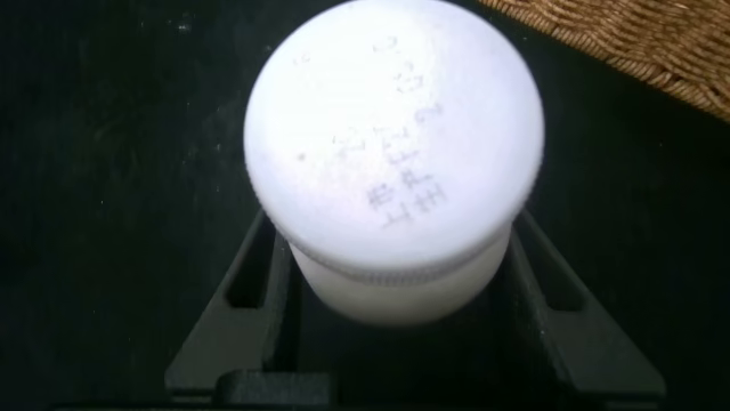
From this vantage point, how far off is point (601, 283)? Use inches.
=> 6.8 inches
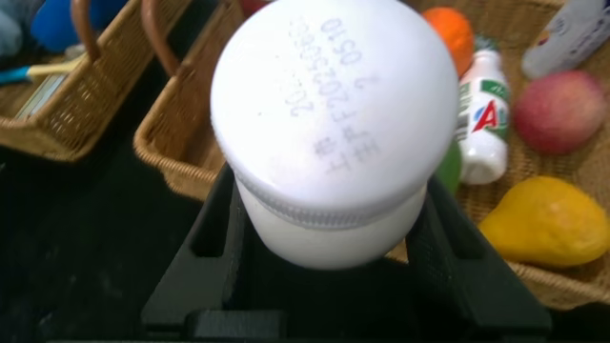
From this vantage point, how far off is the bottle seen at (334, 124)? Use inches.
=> 2.5 inches
